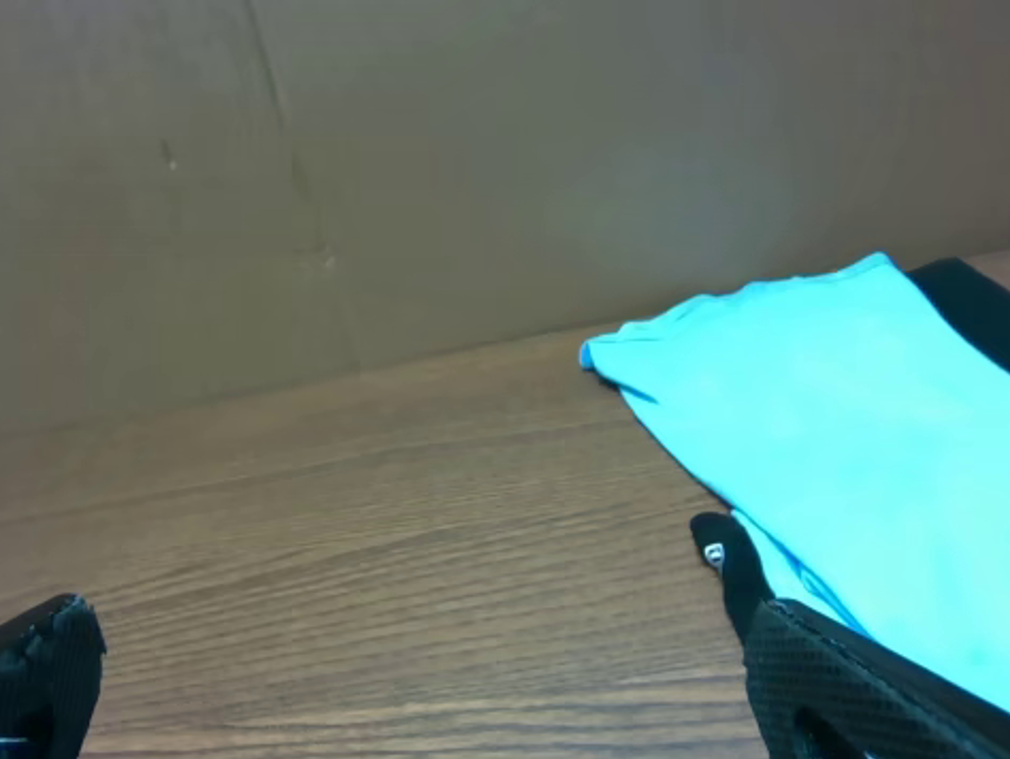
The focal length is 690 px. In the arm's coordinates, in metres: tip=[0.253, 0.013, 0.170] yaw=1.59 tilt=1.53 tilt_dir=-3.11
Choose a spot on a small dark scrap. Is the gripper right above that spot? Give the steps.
Small dark scrap: pixel (717, 548)
Where the gripper would land: below the picture
Error right in the picture ≈ 0.103 m
Error up in the picture ≈ 0.189 m
Picture right, in the arm's axes = (cos(yaw), sin(yaw)) = (cos(1.59), sin(1.59)) = (-0.019, 1.000)
Picture up, in the arm's axes = (-sin(yaw), cos(yaw)) = (-1.000, -0.019)
Move = error right × picture right + error up × picture up = 0.103 × (-0.019, 1.000) + 0.189 × (-1.000, -0.019) = (-0.191, 0.099) m
New position = tip + move = (0.253, 0.013) + (-0.191, 0.099) = (0.062, 0.112) m
Distance to move = √((-0.191)² + 0.099²) = 0.215 m
Lined up (within 0.02 m)? 0.215 ≥ 0.02, so no
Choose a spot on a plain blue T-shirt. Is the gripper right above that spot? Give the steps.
Plain blue T-shirt: pixel (834, 427)
Where the gripper would land: below the picture
Error right in the picture ≈ 0.195 m
Error up in the picture ≈ 0.266 m
Picture right, in the arm's axes = (cos(yaw), sin(yaw)) = (cos(1.59), sin(1.59)) = (-0.019, 1.000)
Picture up, in the arm's axes = (-sin(yaw), cos(yaw)) = (-1.000, -0.019)
Move = error right × picture right + error up × picture up = 0.195 × (-0.019, 1.000) + 0.266 × (-1.000, -0.019) = (-0.270, 0.190) m
New position = tip + move = (0.253, 0.013) + (-0.270, 0.190) = (-0.017, 0.203) m
Distance to move = √((-0.270)² + 0.190²) = 0.330 m
Lined up (within 0.02 m)? 0.330 ≥ 0.02, so no
